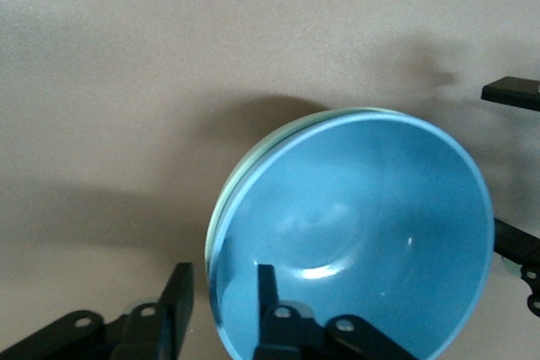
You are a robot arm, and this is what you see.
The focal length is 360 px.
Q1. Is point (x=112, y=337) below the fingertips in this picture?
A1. yes

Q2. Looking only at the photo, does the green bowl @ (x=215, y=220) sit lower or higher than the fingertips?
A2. higher

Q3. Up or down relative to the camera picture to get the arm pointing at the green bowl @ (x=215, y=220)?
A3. up

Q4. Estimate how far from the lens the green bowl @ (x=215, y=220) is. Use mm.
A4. 148 millimetres

